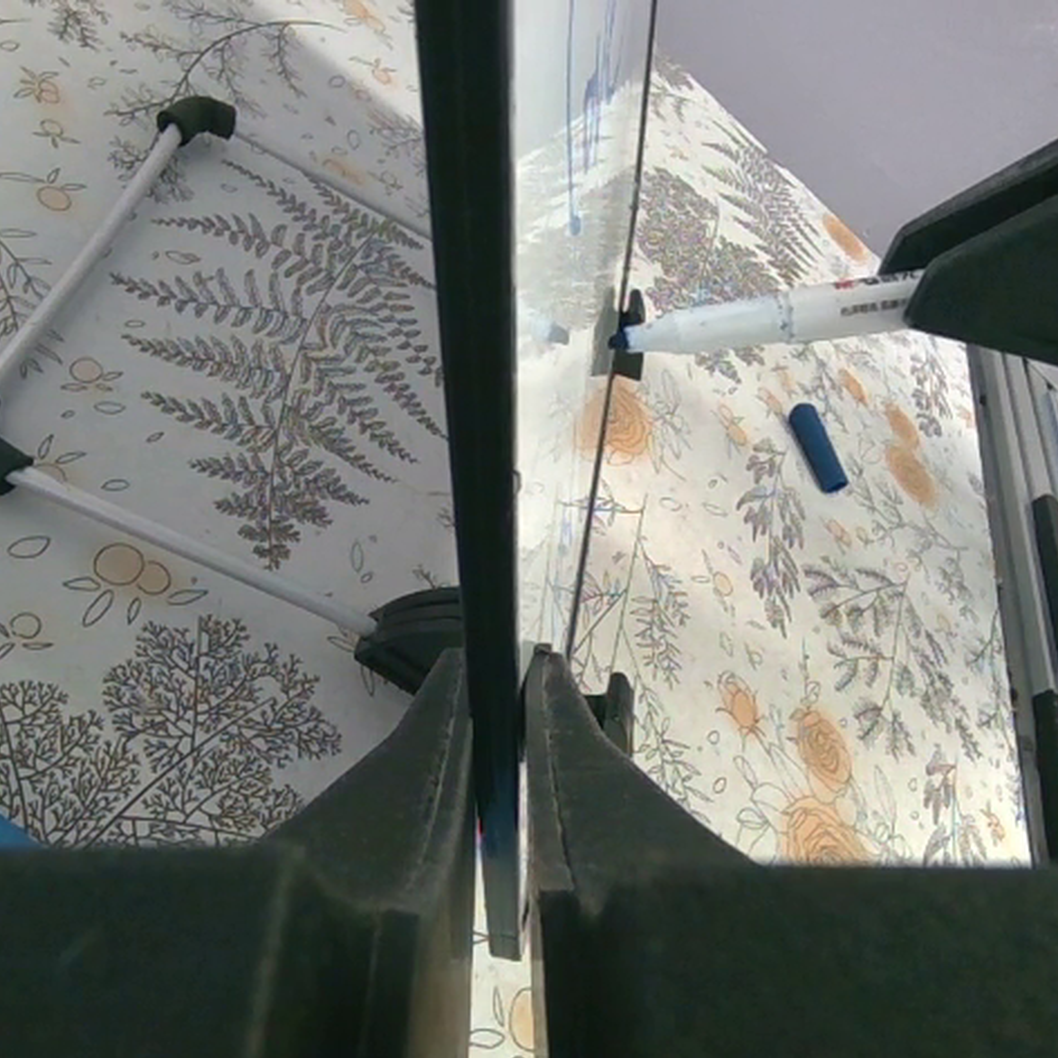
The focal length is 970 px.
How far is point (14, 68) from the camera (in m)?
0.269
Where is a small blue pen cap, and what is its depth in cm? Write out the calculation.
Position in the image: (819, 444)
Endpoints: (795, 405), (839, 491)
Size in the image = sqrt((839 - 795)^2 + (491 - 405)^2) = 97 px
Actual size ≈ 4.5 cm
Depth = focal length * actual size / size in the image = 970 * 4.5 / 97 = 45.0 cm
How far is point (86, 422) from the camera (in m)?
0.224
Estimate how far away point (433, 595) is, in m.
0.232
